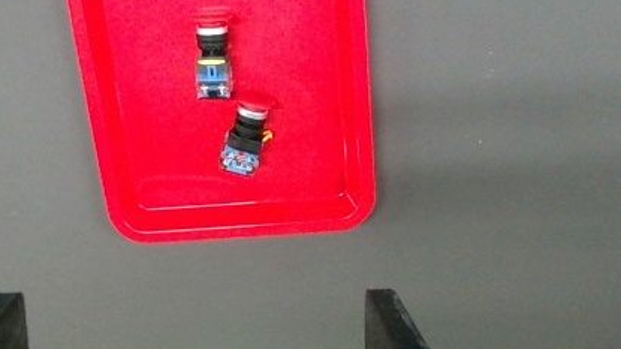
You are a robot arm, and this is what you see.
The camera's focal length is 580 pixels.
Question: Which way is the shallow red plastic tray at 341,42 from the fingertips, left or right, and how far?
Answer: 10.8 cm to the right or so.

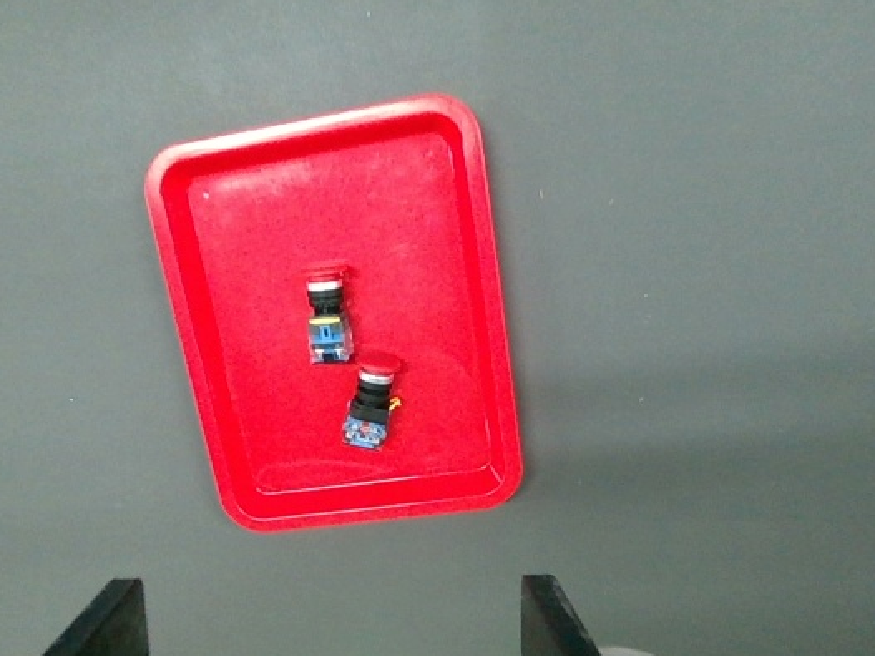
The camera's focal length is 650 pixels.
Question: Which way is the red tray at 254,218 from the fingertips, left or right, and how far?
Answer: 9.1 cm to the left or so.

